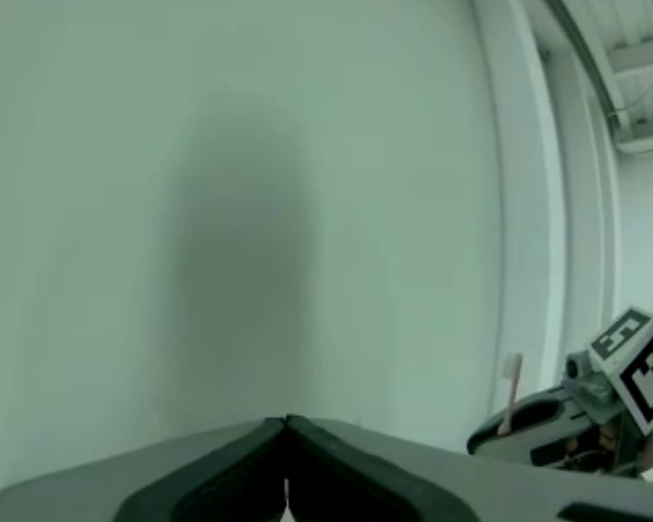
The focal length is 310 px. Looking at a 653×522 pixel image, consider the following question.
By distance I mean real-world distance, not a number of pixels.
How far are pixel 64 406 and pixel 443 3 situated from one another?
1571 mm

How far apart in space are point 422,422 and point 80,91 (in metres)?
1.057

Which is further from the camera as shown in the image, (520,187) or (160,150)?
(520,187)

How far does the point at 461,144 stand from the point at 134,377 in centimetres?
103.7

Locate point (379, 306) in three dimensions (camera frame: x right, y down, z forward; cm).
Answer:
(11.9, 9.9, 68.6)

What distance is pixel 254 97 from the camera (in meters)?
0.506

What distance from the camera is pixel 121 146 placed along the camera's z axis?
0.376 meters

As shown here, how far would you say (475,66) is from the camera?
41.27 inches

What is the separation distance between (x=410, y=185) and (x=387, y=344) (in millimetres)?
386

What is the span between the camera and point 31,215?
0.301 m

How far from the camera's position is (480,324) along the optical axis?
0.984m

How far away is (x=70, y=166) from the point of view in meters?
0.332

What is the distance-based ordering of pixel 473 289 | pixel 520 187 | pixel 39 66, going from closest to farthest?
pixel 39 66 < pixel 473 289 < pixel 520 187

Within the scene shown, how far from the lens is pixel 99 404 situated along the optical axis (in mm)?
353

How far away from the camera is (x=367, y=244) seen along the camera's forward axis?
26.12 inches

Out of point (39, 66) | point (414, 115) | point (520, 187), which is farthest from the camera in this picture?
point (520, 187)

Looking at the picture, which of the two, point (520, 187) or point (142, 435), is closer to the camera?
point (142, 435)

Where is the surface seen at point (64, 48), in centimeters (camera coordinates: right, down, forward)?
(-38.2, -33.4, 31.0)

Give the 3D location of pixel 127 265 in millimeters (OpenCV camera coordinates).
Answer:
(-283, 5, 385)

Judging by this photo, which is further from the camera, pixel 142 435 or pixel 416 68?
pixel 416 68

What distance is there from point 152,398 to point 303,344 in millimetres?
282

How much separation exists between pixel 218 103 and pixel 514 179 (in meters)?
1.056

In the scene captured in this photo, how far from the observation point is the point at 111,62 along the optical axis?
1.171ft
